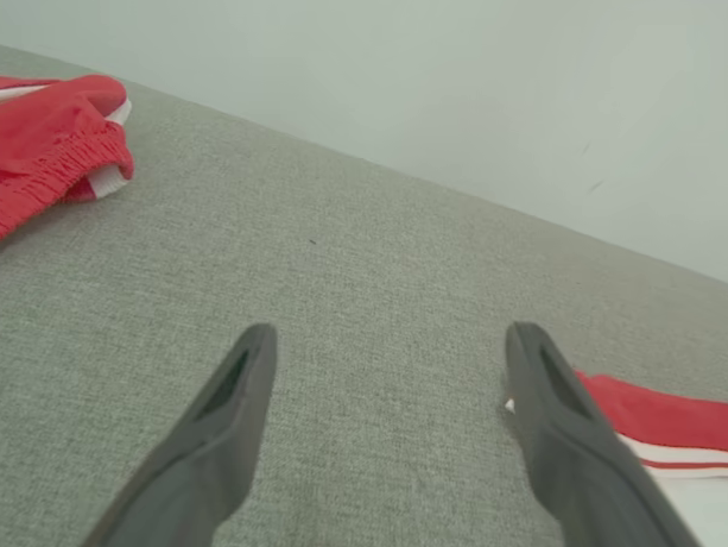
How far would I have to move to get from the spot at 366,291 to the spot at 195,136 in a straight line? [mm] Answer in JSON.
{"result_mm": 155}
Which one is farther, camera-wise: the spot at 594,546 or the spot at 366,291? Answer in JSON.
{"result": "spot at 366,291"}
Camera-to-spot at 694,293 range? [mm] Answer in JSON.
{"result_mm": 421}
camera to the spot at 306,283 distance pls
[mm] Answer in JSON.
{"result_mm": 249}
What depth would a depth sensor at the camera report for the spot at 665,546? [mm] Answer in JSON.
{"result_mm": 61}
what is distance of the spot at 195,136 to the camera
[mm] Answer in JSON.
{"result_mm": 341}
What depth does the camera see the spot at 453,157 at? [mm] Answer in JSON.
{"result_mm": 602}
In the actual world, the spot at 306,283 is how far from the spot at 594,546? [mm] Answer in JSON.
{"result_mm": 192}
